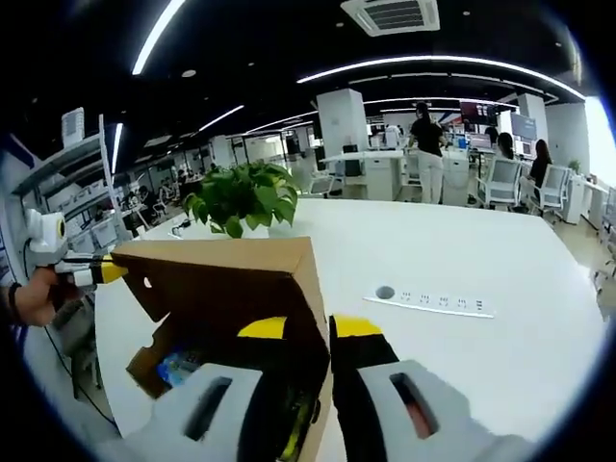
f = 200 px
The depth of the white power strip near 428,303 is 12.9 in.
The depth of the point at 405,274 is 16.6 in.
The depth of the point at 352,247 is 22.8 in.
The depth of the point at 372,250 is 21.4 in.
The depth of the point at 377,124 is 209.4 in.
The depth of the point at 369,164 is 113.1 in.
